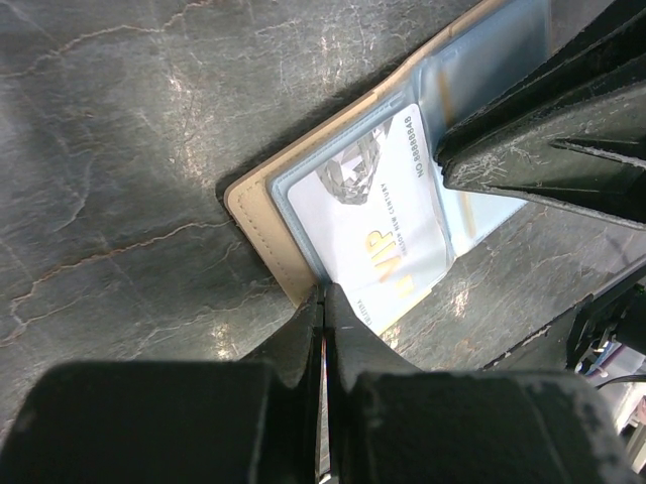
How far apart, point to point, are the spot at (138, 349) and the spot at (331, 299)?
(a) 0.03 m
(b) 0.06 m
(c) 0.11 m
(b)
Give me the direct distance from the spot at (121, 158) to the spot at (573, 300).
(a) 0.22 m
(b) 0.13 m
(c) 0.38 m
(c)
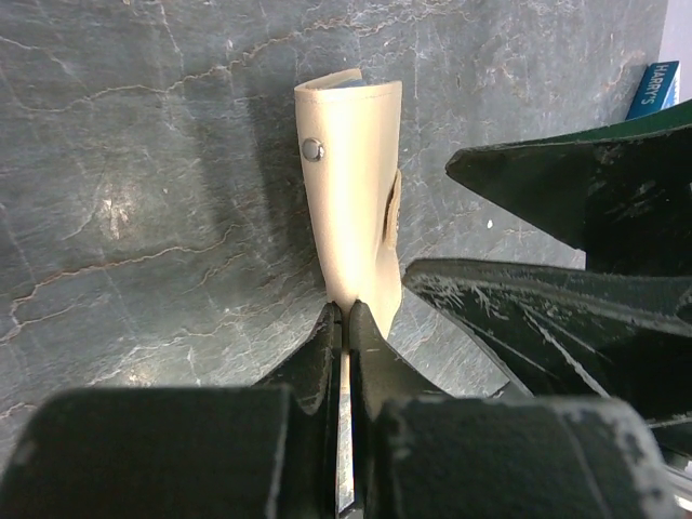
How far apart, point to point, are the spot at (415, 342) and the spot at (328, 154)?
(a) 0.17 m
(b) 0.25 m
(a)
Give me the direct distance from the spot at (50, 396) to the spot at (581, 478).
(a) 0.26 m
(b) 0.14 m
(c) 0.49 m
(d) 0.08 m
(b)
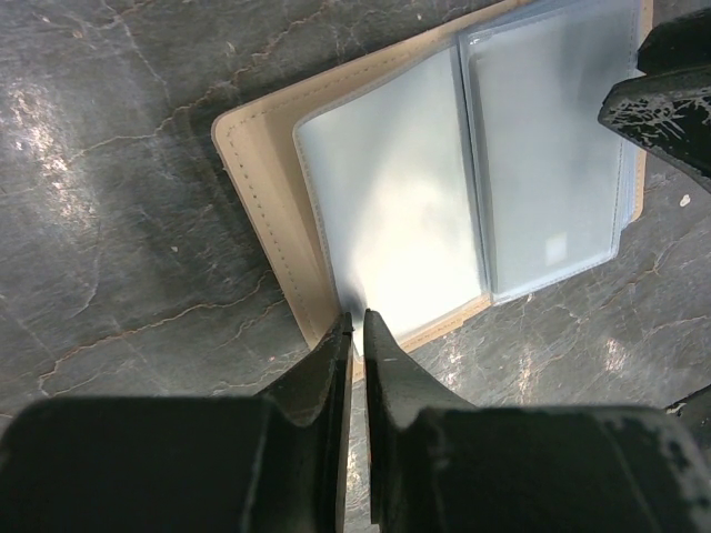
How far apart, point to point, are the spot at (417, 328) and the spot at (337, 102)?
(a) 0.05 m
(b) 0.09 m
(b)
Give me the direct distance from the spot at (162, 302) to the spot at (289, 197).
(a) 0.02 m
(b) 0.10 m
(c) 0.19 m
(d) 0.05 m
(d)
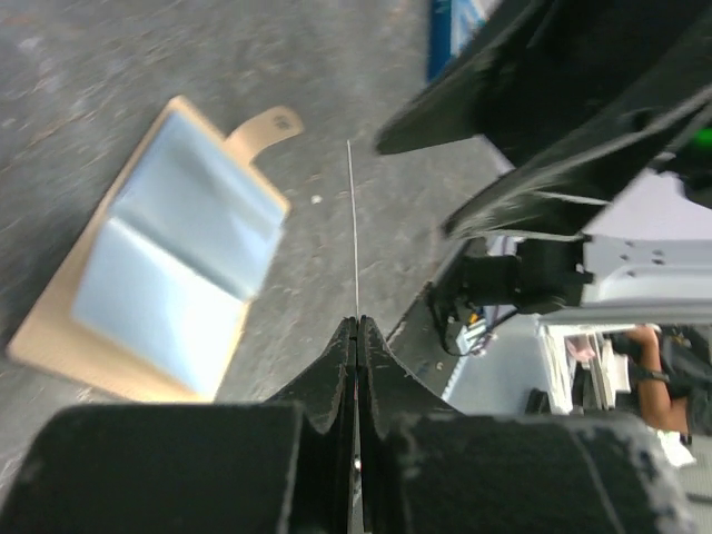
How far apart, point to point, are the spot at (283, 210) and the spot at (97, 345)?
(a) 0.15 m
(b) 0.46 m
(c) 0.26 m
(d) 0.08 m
(a)
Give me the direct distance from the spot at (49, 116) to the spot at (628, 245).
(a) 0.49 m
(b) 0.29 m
(a)
